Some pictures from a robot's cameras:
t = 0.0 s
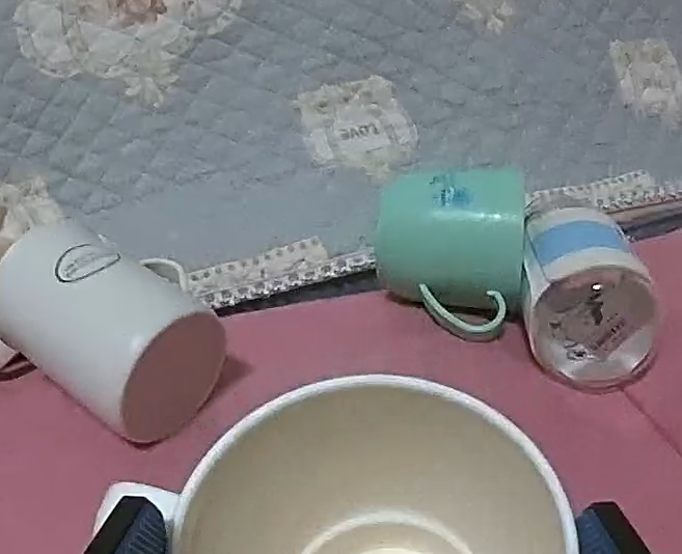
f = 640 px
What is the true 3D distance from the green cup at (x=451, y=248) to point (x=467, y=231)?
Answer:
1.4 centimetres.
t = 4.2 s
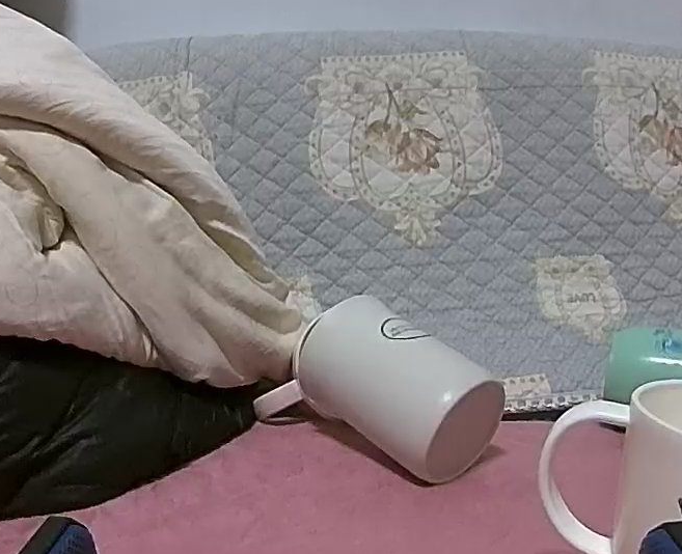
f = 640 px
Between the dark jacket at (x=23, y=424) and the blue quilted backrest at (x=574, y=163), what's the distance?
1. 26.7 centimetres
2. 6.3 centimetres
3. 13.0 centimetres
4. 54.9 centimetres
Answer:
4
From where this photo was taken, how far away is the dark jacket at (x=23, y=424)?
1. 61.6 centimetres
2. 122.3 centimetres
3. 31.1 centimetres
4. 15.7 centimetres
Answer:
3
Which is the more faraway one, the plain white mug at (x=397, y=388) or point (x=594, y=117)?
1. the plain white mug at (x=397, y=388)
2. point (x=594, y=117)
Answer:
2
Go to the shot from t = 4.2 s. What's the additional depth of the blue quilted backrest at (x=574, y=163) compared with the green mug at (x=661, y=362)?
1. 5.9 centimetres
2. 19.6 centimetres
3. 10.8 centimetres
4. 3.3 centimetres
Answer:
2
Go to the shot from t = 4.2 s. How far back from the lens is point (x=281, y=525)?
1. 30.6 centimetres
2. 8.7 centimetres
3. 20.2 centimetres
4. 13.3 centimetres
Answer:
1
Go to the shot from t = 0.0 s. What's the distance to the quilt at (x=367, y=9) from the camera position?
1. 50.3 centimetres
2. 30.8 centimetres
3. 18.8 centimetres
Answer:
1
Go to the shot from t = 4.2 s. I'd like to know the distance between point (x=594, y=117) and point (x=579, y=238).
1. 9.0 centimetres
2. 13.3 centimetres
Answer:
2
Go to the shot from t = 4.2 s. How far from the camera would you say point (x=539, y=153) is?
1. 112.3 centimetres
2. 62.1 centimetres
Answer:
2
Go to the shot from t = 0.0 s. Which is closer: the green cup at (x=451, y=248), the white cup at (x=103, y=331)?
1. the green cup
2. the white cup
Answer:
2
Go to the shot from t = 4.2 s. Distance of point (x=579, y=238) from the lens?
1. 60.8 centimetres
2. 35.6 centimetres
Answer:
1
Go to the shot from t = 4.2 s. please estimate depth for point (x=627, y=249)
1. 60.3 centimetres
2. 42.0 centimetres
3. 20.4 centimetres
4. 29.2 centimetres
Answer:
1
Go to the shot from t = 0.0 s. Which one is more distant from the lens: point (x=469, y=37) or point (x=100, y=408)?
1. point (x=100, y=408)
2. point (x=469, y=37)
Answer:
2
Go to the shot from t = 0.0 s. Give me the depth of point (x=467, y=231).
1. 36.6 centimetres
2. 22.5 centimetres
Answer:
1
